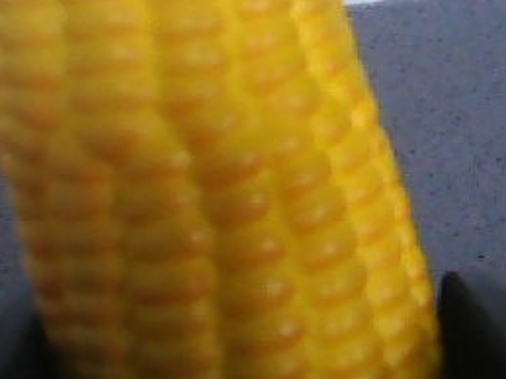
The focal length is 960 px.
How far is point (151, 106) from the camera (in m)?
0.09
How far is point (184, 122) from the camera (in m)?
0.09
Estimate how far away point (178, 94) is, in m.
0.09
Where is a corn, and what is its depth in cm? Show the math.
Pixel: (227, 268)
Edge pixels: (11, 193), (373, 104)
Apparent size = √((373 − 11)² + (193 − 104)²) = 373 px
Physical size ≈ 3.9 cm
Depth = focal length × physical size / apparent size = 960 × 3.9 / 373 = 10.0 cm
